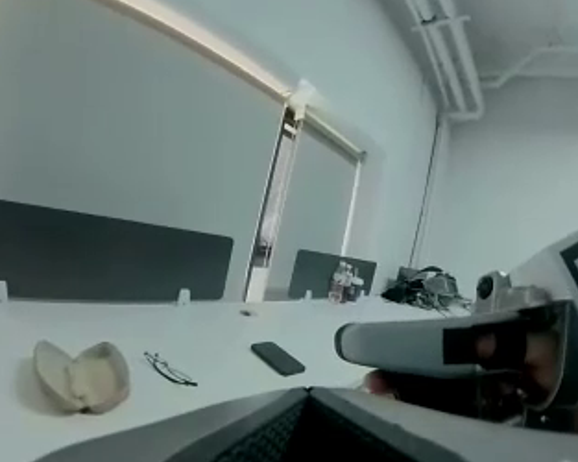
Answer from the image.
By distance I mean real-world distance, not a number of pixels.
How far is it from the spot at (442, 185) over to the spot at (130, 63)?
Approximately 293.3 centimeters.
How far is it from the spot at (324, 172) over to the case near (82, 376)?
Approximately 155.9 centimeters.
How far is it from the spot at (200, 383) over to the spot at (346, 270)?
Approximately 109.6 centimeters.
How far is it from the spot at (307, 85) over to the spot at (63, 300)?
Approximately 129.0 centimeters.
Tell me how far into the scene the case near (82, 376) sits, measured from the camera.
Approximately 35.6 centimeters.
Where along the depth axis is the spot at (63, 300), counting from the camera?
Approximately 62.8 centimeters.
